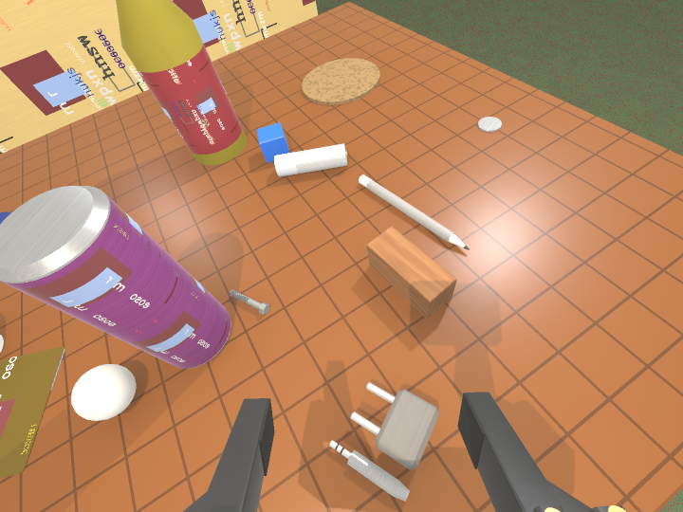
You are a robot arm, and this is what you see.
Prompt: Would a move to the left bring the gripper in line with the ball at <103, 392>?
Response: yep

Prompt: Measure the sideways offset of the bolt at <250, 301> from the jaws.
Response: left: 7.5 cm

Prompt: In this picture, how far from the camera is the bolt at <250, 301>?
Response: approximately 25.3 cm

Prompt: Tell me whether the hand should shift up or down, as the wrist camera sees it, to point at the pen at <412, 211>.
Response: up

